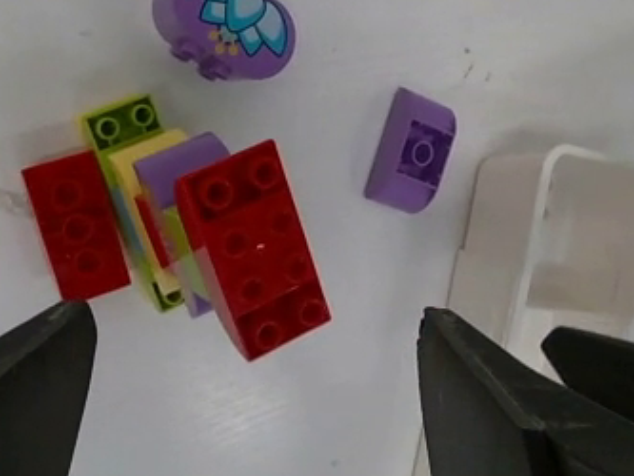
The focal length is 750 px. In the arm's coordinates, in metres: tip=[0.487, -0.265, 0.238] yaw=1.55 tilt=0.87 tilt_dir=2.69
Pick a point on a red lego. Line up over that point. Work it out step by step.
Red lego: pixel (67, 187)
Going straight down, the gripper lands at: (62, 227)
Gap right in the image ~ 0.003 m
Gap up in the image ~ 0.017 m
Image right, in the arm's axes = (cos(yaw), sin(yaw)) = (cos(1.55), sin(1.55)) = (0.021, 1.000)
Image up, in the arm's axes = (-sin(yaw), cos(yaw)) = (-1.000, 0.021)
Move = gap right * image right + gap up * image up = 0.003 * (0.021, 1.000) + 0.017 * (-1.000, 0.021) = (-0.017, 0.003) m
Target = tip + move = (0.487, -0.265) + (-0.017, 0.003) = (0.470, -0.262) m
Distance to move = sqrt((-0.017)**2 + 0.003**2) = 0.017 m
Lined up before the move (within 0.02 m)? 0.017 < 0.02, so yes
